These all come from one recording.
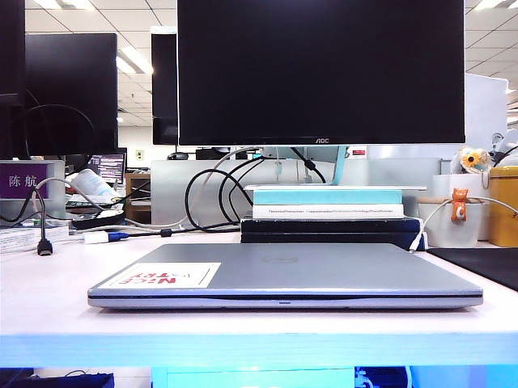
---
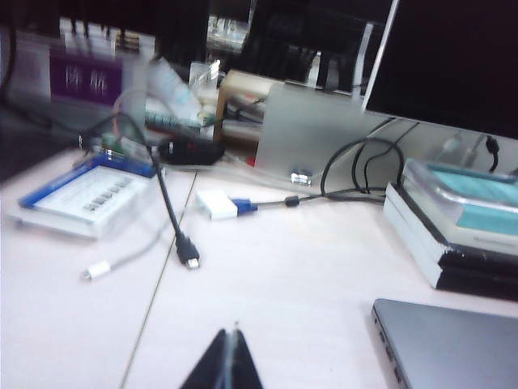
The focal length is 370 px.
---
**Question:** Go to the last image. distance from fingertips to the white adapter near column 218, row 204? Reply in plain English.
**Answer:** roughly 412 mm

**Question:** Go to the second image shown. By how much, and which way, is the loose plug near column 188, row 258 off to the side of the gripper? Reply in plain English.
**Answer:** That's 75 mm left.

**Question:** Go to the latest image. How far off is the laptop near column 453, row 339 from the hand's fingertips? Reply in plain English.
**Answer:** 334 mm.

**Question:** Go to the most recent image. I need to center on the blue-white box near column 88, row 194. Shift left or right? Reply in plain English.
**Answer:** That's left.

